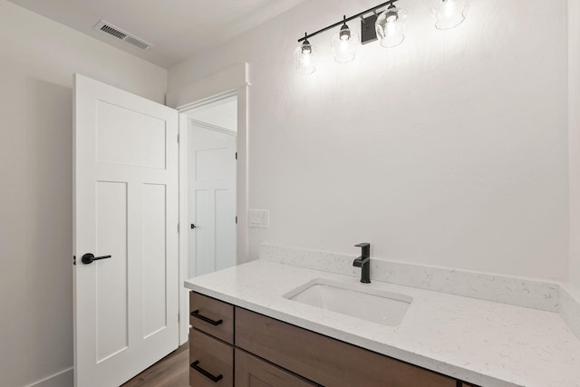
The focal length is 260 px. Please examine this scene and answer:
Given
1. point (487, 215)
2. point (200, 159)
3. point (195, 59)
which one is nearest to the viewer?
point (487, 215)

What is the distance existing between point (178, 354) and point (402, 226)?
6.72ft

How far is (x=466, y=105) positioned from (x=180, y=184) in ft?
6.80

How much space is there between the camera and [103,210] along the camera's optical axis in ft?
5.61

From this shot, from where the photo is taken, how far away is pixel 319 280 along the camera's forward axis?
130cm

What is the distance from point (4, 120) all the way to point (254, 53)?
60.4 inches

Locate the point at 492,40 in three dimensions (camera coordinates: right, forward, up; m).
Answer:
(0.79, 1.03, 0.60)

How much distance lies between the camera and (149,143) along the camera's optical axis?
201 cm

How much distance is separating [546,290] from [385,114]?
2.99 feet

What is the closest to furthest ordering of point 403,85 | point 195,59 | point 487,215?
point 487,215, point 403,85, point 195,59

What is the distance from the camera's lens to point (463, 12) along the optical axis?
40.7 inches

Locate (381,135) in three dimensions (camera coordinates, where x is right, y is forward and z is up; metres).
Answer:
(0.44, 1.28, 0.28)

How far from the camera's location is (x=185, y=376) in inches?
73.2

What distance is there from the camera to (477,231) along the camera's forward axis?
1.05 meters

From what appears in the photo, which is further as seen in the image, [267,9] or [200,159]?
[200,159]

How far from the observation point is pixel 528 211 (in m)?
0.97

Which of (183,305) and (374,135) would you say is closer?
(374,135)

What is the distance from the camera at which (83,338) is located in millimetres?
1574

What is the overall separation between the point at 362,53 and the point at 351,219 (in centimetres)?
85

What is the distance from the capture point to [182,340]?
226 centimetres

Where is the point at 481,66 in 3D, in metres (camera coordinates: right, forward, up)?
(0.76, 1.05, 0.51)

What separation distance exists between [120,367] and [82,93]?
179 centimetres

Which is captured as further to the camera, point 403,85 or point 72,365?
point 72,365
